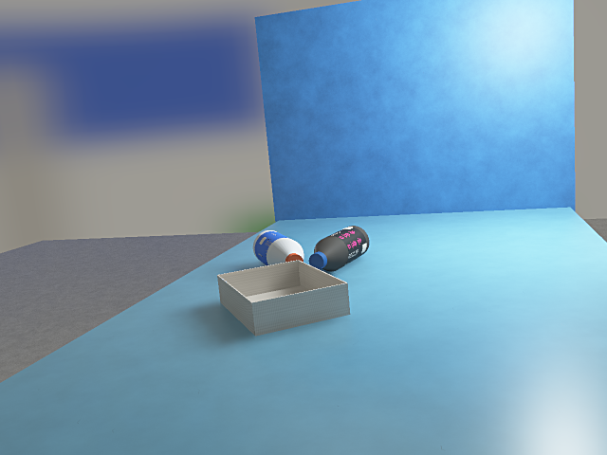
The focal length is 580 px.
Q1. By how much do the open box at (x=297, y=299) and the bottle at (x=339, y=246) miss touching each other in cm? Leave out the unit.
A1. 5

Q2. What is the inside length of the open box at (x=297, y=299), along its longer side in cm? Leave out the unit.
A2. 18

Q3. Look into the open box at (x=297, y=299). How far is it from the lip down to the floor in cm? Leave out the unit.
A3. 5

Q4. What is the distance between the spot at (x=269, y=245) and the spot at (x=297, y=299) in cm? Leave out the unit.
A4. 30

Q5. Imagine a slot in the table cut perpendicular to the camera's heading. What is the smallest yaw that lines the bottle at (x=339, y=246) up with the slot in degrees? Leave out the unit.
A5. 62

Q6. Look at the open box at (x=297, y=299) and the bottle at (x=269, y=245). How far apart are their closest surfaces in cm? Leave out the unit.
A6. 3

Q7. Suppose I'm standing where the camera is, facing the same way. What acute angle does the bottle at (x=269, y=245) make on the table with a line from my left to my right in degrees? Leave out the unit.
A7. 71

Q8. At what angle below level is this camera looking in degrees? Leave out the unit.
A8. 10

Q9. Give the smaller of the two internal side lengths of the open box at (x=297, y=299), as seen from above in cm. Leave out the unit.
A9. 14

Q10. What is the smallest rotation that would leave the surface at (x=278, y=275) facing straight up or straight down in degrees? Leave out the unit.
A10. 90

